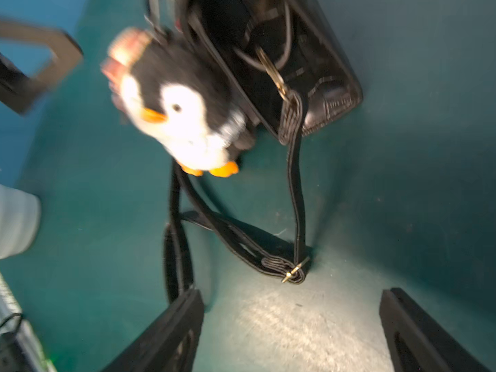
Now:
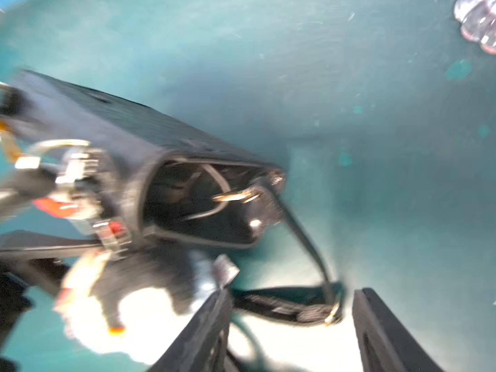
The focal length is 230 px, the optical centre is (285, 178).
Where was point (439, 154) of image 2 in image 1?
out of view
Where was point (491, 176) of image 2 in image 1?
out of view
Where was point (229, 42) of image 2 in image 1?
out of view
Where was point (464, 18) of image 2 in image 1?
out of view
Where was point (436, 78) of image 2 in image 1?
out of view
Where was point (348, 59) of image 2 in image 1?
out of view
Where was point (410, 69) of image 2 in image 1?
out of view
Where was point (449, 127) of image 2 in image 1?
out of view
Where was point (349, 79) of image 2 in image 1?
out of view
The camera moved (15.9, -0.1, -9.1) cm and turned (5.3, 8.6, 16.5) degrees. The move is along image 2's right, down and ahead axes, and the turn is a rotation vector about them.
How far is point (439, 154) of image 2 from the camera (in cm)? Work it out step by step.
Match in image 1: out of view, so can't triangulate
Depth by eye ≈ 19.0 cm
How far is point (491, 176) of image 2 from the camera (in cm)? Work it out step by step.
Match in image 1: out of view, so can't triangulate
Depth by eye ≈ 17.7 cm
